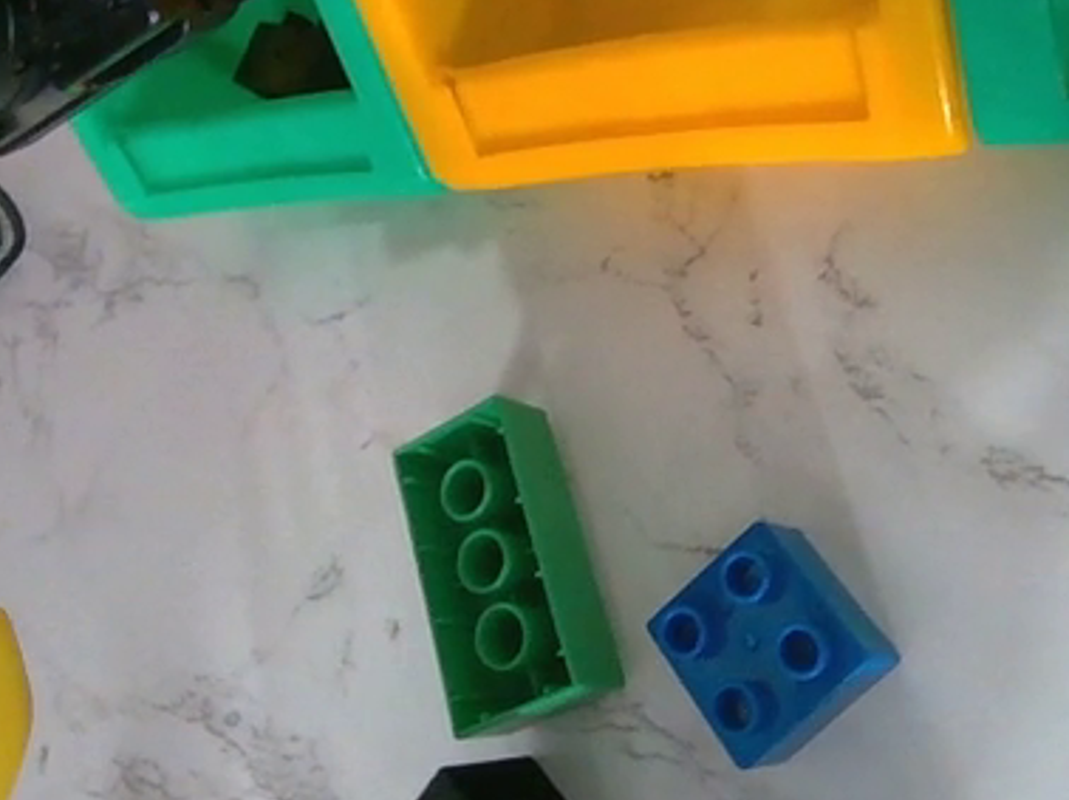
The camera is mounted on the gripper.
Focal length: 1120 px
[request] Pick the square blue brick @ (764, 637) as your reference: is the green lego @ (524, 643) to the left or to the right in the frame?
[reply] left
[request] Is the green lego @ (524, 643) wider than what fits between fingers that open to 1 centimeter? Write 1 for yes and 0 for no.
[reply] 1
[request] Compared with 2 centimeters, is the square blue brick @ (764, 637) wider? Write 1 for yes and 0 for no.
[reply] 1
